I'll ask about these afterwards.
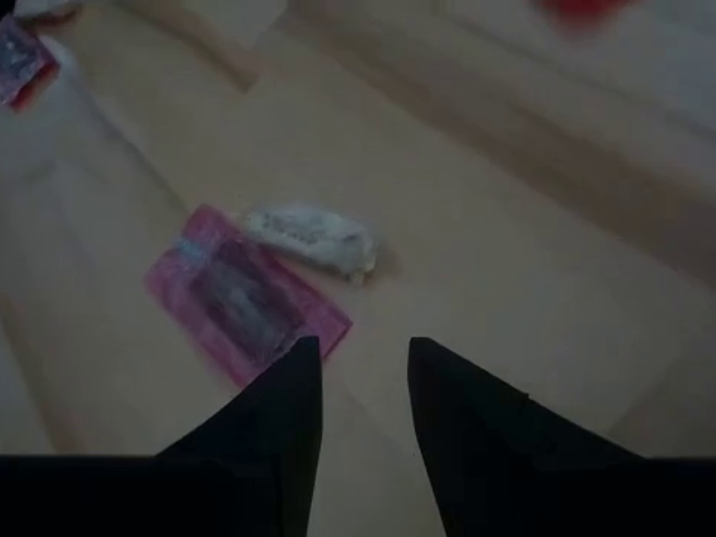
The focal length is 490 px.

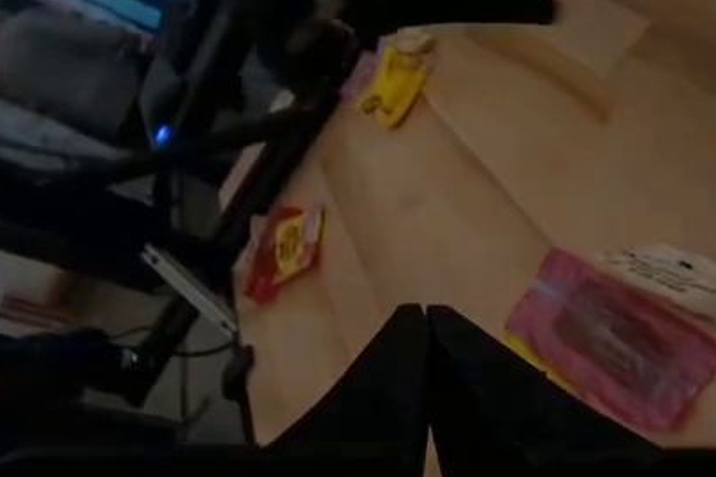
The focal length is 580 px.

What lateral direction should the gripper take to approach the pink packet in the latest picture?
right

